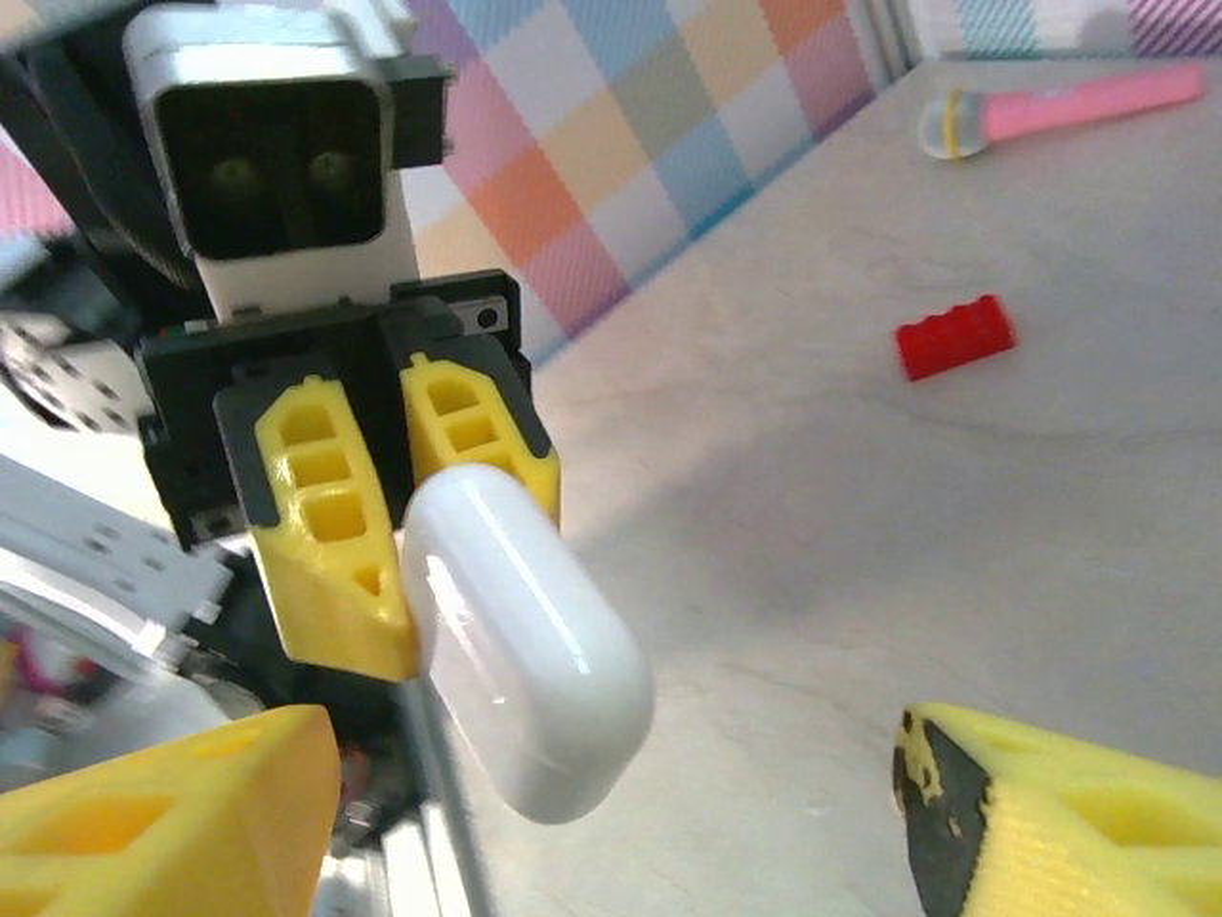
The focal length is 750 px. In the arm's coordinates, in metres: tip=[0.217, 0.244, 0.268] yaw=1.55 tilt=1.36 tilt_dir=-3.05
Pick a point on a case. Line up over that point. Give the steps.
Case: at (526, 640)
Where the gripper would land: below the image
Gap right in the image: about -0.012 m
Gap up in the image: about 0.018 m
Image right, in the arm's axes = (cos(yaw), sin(yaw)) = (cos(1.55), sin(1.55)) = (0.021, 1.000)
Image up, in the arm's axes = (-sin(yaw), cos(yaw)) = (-1.000, 0.021)
Move = gap right * image right + gap up * image up = -0.012 * (0.021, 1.000) + 0.018 * (-1.000, 0.021) = (-0.018, -0.012) m
Target = tip + move = (0.217, 0.244) + (-0.018, -0.012) = (0.199, 0.232) m
Length of the move = sqrt((-0.018)^2 + (-0.012)^2) = 0.022 m
Already lined up (within 0.02 m)? 0.022 >= 0.02, so no
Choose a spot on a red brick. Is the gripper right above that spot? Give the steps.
Red brick: at (953, 337)
Where the gripper would land: below the image
Gap right in the image: about 0.115 m
Gap up in the image: about 0.343 m
Image right, in the arm's axes = (cos(yaw), sin(yaw)) = (cos(1.55), sin(1.55)) = (0.021, 1.000)
Image up, in the arm's axes = (-sin(yaw), cos(yaw)) = (-1.000, 0.021)
Move = gap right * image right + gap up * image up = 0.115 * (0.021, 1.000) + 0.343 * (-1.000, 0.021) = (-0.341, 0.122) m
Target = tip + move = (0.217, 0.244) + (-0.341, 0.122) = (-0.124, 0.366) m
Length of the move = sqrt((-0.341)^2 + 0.122^2) = 0.362 m
Lined up (within 0.02 m)? 0.362 >= 0.02, so no
